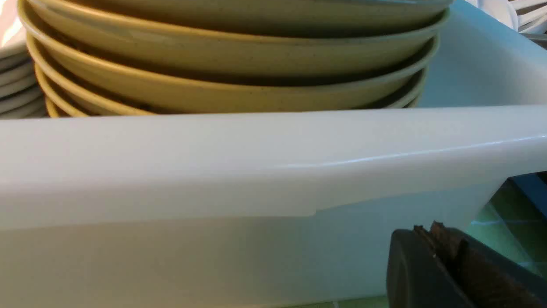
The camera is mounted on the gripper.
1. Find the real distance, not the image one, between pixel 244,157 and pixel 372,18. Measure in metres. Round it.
Roughly 0.08 metres in a straight line.
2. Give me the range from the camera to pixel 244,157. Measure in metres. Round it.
It's about 0.12 metres away.
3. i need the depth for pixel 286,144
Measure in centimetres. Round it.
Depth: 12 centimetres.
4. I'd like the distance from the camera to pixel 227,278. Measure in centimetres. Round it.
Roughly 20 centimetres from the viewpoint.
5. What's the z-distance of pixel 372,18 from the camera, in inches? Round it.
6 inches.
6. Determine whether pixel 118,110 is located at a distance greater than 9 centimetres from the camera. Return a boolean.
True
